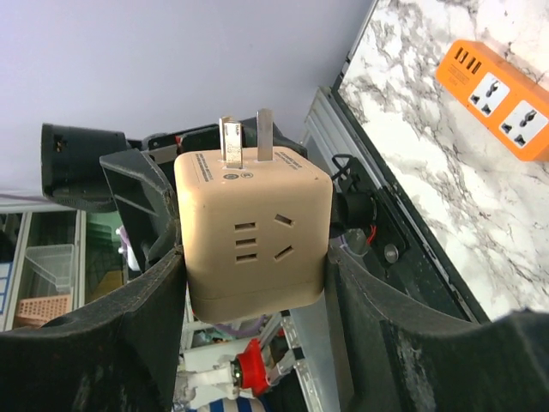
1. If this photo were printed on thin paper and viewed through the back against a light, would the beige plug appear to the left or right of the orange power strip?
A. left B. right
B
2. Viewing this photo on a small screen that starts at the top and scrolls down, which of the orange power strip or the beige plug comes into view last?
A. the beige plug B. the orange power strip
A
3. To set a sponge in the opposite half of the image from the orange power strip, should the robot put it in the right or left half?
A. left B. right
A
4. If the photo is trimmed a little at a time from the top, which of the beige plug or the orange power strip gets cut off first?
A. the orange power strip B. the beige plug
A
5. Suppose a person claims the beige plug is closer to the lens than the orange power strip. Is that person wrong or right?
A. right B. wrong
A
